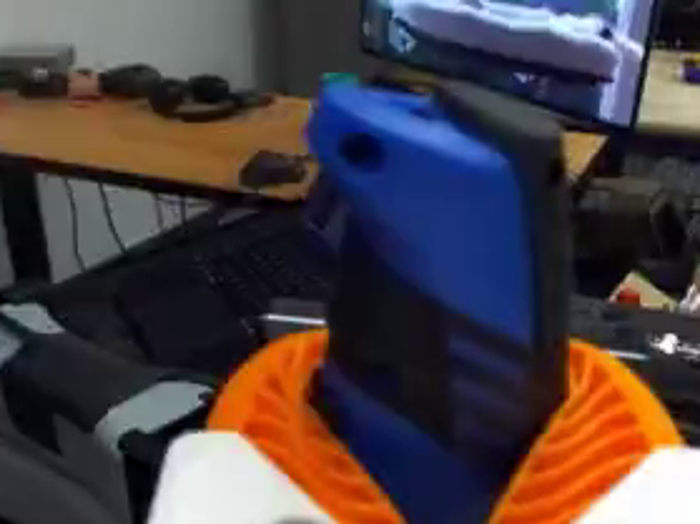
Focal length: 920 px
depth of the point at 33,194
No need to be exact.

Approximately 2.77 m

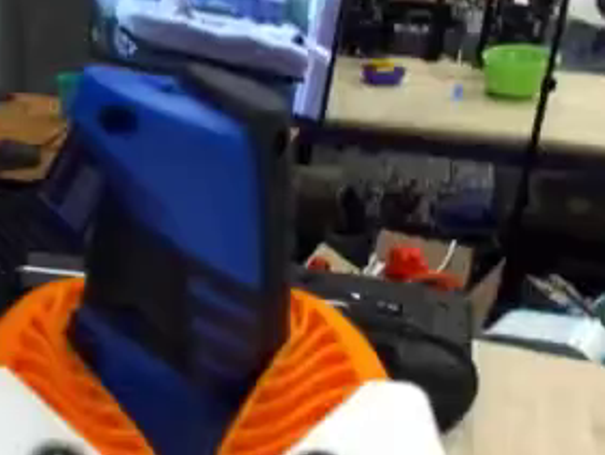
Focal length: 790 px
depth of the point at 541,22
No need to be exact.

Approximately 3.10 m

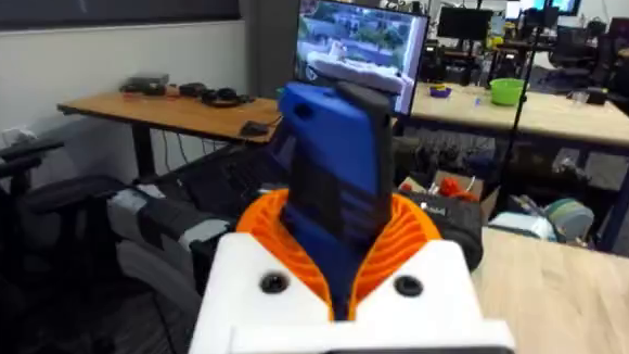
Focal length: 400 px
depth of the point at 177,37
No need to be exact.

Approximately 3.01 m

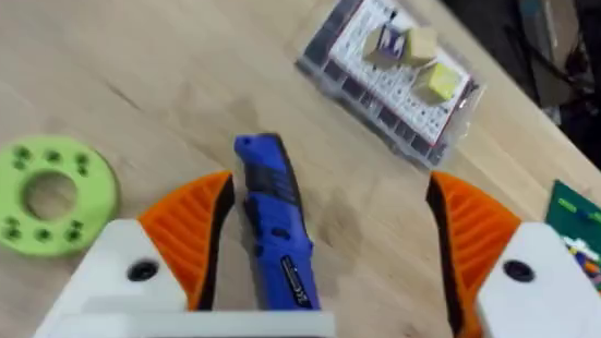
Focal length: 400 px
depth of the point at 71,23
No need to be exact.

Approximately 0.33 m

